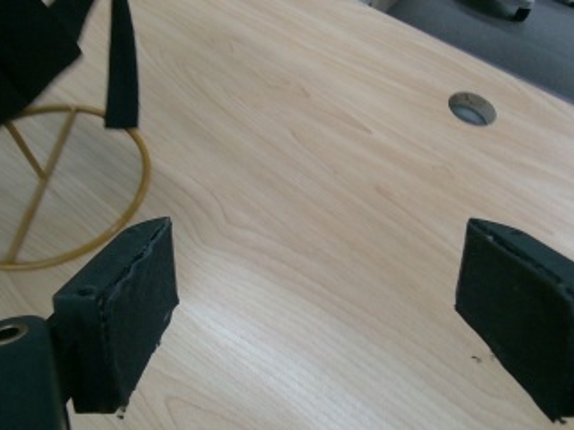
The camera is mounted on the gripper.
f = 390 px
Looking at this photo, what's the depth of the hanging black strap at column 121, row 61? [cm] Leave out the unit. 18
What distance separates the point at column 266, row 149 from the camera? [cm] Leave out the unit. 34
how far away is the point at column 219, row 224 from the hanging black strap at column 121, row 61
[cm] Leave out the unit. 14
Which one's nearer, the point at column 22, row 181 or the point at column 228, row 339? point at column 228, row 339
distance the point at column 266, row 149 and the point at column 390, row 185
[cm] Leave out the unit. 11
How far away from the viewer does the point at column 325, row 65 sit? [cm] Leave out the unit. 41
